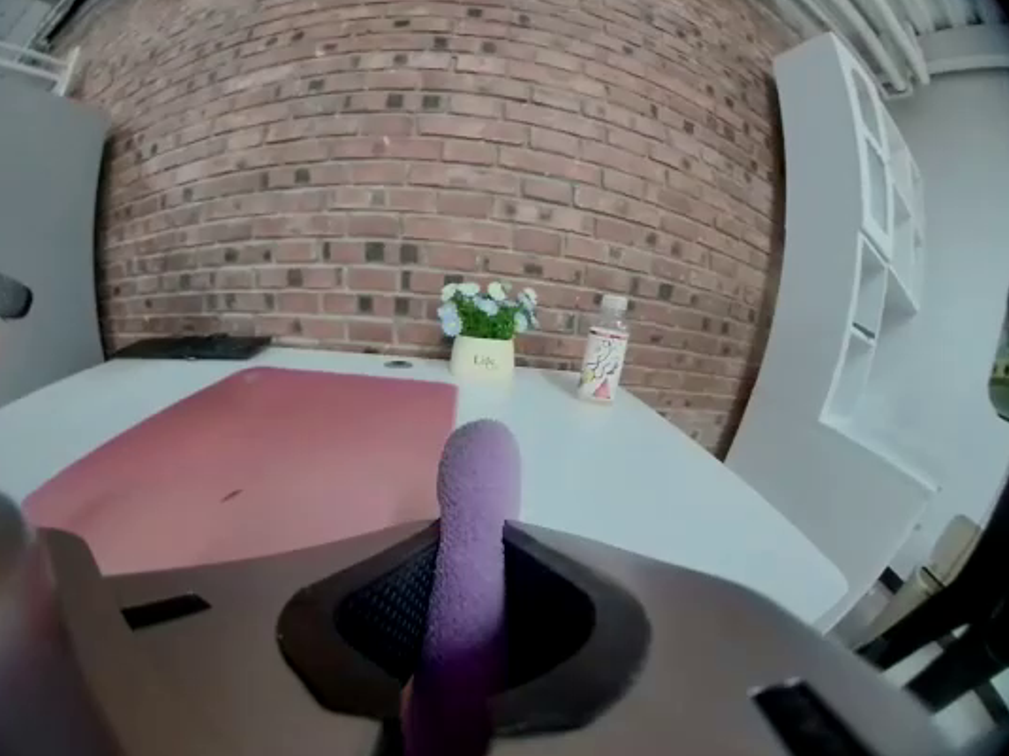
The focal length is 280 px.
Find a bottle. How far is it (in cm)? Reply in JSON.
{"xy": [603, 358], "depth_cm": 43.5}
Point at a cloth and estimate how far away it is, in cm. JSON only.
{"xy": [471, 537], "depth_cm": 8.7}
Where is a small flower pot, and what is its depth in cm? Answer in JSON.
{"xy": [484, 335], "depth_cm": 51.0}
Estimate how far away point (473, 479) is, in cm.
9.9
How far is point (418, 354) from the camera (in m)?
0.660
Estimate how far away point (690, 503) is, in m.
0.232
